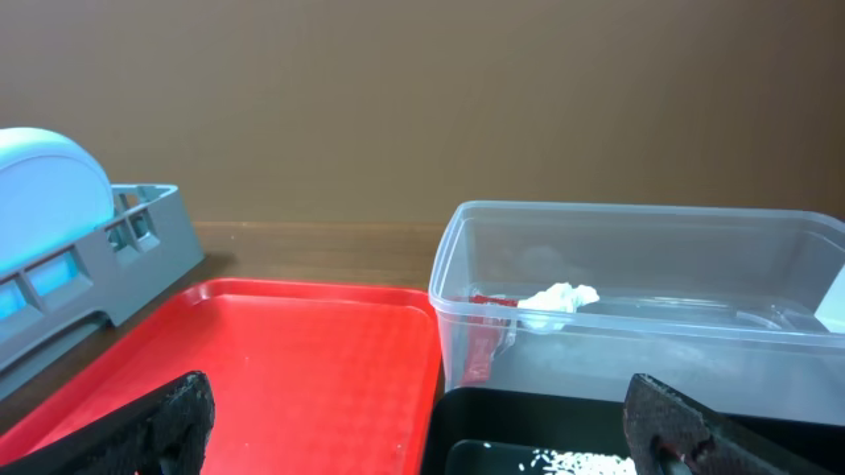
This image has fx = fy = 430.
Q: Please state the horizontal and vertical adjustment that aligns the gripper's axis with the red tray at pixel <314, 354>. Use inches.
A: left by 3.8 inches / down by 7.4 inches
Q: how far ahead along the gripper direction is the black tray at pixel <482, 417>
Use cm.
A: 14.3 centimeters
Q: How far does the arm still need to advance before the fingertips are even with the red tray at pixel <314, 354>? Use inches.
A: 9.3 inches
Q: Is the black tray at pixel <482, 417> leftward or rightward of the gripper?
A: right
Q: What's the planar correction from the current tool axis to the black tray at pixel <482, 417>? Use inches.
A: right by 1.7 inches / down by 6.4 inches
